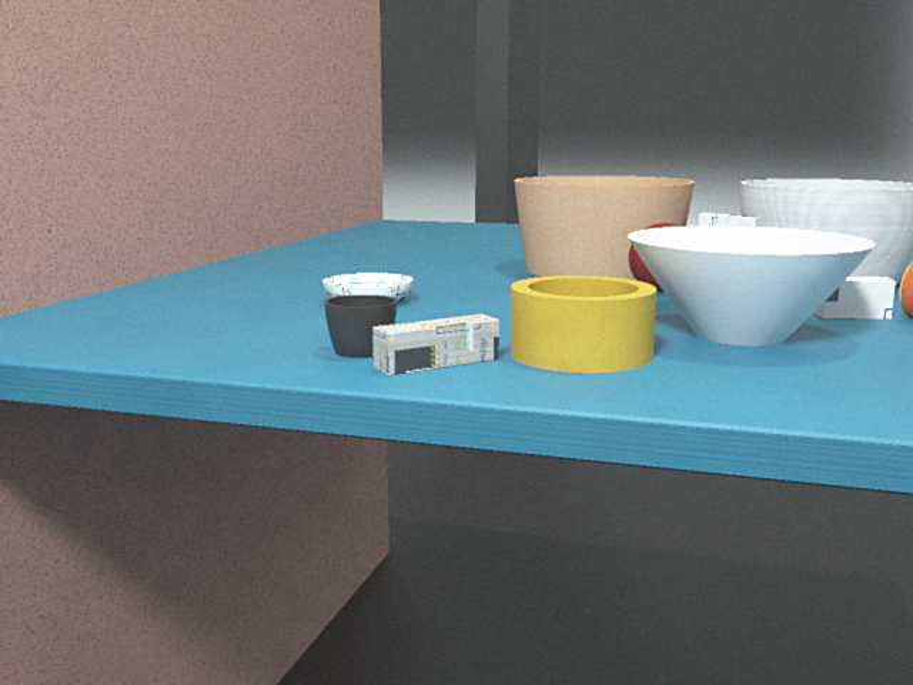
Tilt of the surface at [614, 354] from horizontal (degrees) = 90
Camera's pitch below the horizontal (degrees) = 13
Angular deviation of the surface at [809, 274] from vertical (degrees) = 34
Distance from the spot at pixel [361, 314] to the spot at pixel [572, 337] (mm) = 143
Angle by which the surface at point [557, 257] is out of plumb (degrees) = 8
